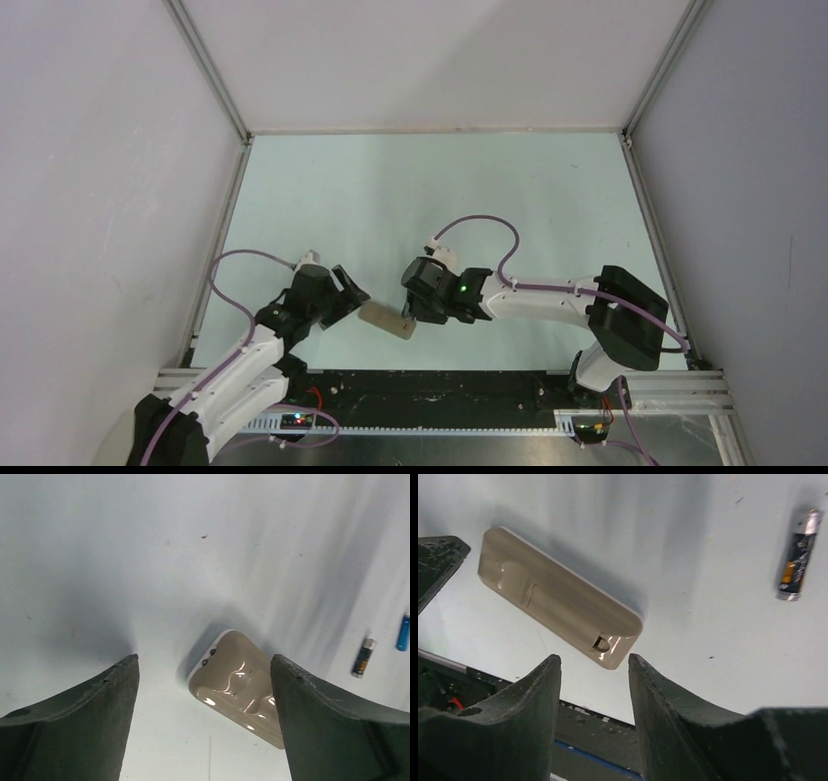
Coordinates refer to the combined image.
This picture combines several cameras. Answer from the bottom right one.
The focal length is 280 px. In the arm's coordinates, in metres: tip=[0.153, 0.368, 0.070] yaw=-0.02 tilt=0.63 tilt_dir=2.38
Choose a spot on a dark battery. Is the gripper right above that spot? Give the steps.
Dark battery: pixel (798, 558)
Going straight down, the gripper lands at: (626, 628)
Error right in the picture ≈ 0.083 m
Error up in the picture ≈ 0.054 m
Picture right, in the arm's axes = (cos(yaw), sin(yaw)) = (cos(-0.02), sin(-0.02)) = (1.000, -0.020)
Picture up, in the arm's axes = (-sin(yaw), cos(yaw)) = (0.020, 1.000)
Move = error right × picture right + error up × picture up = 0.083 × (1.000, -0.020) + 0.054 × (0.020, 1.000) = (0.084, 0.052) m
New position = tip + move = (0.153, 0.368) + (0.084, 0.052) = (0.237, 0.420) m
Distance to move = √(0.084² + 0.052²) = 0.099 m
Lined up (within 0.02 m)? 0.099 ≥ 0.02, so no
